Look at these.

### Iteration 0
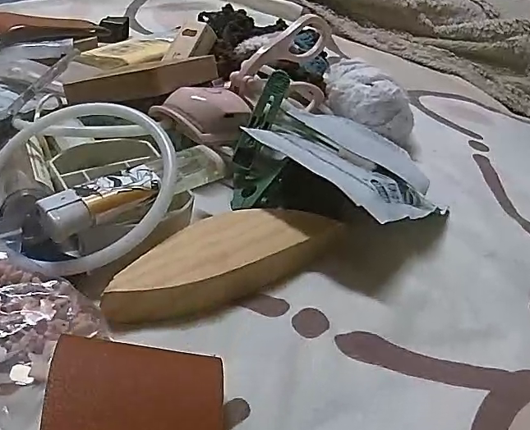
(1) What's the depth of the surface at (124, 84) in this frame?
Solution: 24.8 cm
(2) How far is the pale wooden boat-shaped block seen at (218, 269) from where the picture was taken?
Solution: 17.2 cm
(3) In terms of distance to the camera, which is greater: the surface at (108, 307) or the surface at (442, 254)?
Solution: the surface at (442, 254)

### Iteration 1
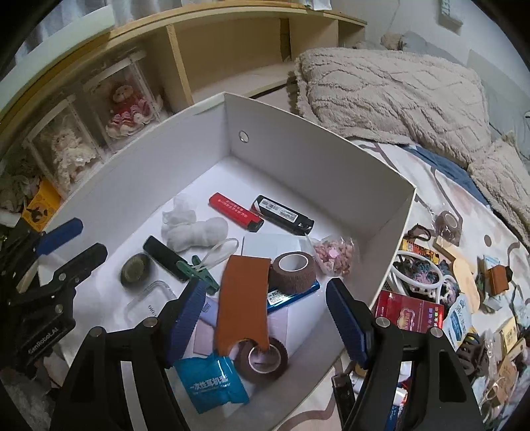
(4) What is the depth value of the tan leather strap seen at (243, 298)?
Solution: 18.4 cm
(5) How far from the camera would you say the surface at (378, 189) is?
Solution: 18.5 cm
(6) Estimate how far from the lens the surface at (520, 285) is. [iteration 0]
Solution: 20.9 cm
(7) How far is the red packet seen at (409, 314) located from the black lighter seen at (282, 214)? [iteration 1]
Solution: 18.4 cm
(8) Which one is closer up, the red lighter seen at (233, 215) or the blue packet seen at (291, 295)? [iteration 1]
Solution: the blue packet
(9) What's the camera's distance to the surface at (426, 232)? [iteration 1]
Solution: 24.9 cm
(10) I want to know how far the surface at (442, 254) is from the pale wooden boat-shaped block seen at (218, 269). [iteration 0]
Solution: 10.3 cm
